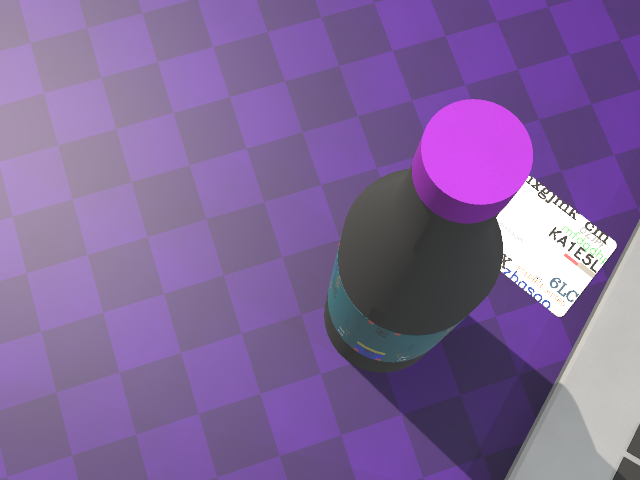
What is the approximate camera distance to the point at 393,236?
282mm

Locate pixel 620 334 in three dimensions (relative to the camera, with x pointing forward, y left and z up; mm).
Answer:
(442, -153, -48)

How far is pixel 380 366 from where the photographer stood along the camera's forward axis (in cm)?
42.2

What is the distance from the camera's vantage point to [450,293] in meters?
0.295

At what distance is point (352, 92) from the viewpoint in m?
0.486

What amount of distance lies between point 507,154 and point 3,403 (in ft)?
1.009

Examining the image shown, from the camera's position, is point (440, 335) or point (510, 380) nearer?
point (440, 335)

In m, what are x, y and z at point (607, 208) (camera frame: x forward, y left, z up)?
(0.473, -0.157, 0.017)

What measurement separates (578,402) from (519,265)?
0.253 feet

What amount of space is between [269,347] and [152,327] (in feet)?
0.200

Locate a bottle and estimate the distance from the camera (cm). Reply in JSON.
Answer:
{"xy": [426, 238], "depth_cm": 26.3}

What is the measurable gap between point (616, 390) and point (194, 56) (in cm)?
28.8

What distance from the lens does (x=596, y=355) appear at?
43.9 cm

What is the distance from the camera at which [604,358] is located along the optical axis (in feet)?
1.439

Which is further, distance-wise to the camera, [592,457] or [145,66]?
[145,66]

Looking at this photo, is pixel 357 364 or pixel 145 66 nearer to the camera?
pixel 357 364

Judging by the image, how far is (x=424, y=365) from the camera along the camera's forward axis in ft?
1.463

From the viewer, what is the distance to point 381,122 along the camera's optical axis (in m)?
0.482
